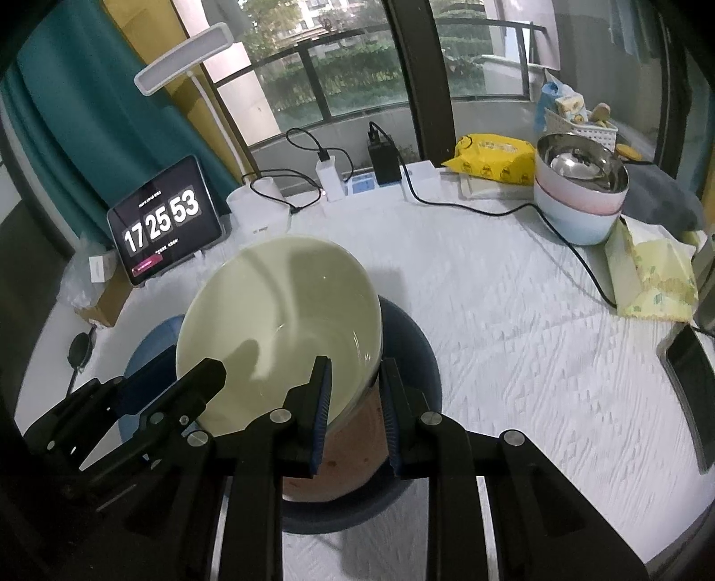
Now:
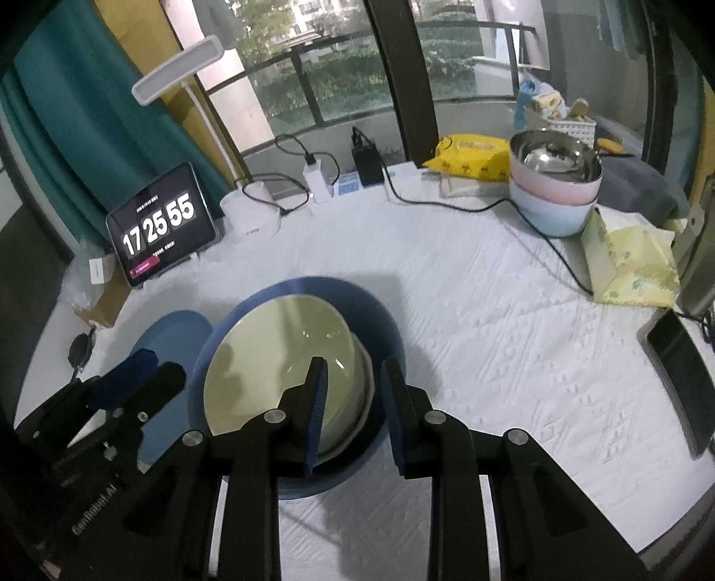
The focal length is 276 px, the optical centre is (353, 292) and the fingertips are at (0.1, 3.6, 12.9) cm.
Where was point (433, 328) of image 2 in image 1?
[456, 342]
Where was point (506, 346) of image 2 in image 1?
[532, 361]
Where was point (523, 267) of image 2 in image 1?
[547, 277]
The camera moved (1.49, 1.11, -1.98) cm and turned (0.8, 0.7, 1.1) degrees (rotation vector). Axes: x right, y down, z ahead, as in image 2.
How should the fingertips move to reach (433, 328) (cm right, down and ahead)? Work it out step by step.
Same point in image 1: (456, 342)
Lens distortion: too large to triangulate
Depth by eye ≈ 25.2 cm
Right of the camera ≈ 7.5 cm
Down from the camera ≈ 3.5 cm
From the fingertips = (right, down, depth) − fingertips = (7.5, 3.5, 25.2) − (0.1, 3.6, 12.9) = (7.4, -0.1, 12.3) cm
Between the fingers? no
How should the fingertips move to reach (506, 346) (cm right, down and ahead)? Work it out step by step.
Same point in image 1: (532, 361)
Lens distortion: too large to triangulate
Depth by eye ≈ 21.6 cm
Right of the camera ≈ 13.7 cm
Down from the camera ≈ 4.8 cm
From the fingertips = (right, down, depth) − fingertips = (13.7, 4.8, 21.6) − (0.1, 3.6, 12.9) = (13.6, 1.2, 8.7) cm
Between the fingers? no
